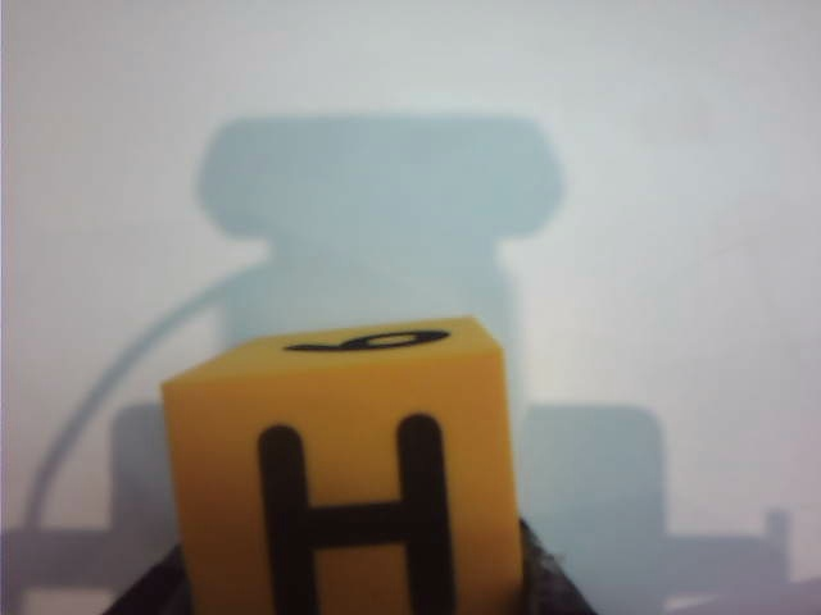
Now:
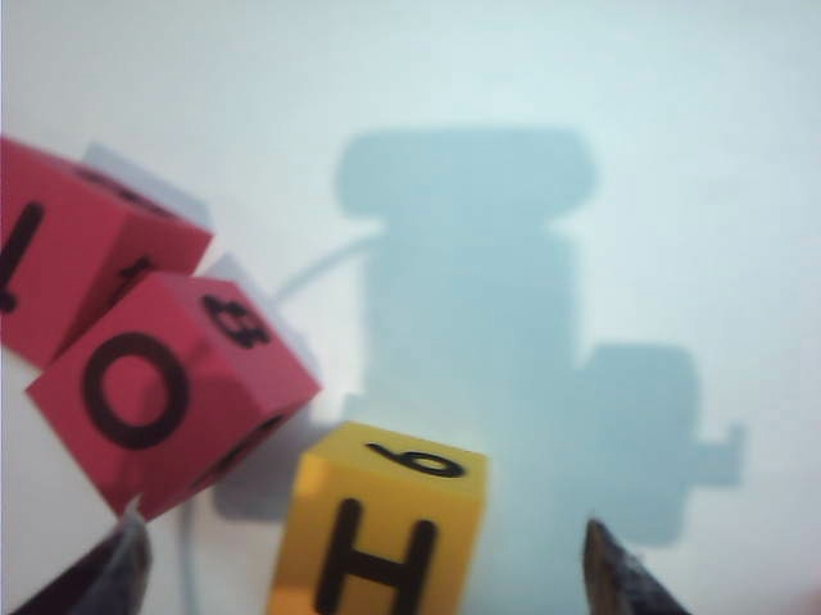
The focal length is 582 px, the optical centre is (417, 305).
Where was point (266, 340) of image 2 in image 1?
out of view
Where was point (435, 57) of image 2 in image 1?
out of view
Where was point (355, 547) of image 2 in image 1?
moved
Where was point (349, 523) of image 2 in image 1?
moved
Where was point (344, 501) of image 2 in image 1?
moved
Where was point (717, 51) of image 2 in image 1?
out of view
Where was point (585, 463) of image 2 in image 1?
hidden
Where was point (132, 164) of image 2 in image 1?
out of view
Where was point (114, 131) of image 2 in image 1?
out of view
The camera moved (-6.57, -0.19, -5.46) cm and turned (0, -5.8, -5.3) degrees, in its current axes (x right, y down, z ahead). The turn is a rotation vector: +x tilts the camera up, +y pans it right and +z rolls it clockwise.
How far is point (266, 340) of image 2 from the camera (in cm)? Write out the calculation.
Same point in image 1: out of view, so can't triangulate
Depth ≈ 18.9 cm
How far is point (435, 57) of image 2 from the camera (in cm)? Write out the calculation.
Same point in image 1: out of view, so can't triangulate
Depth ≈ 19.6 cm
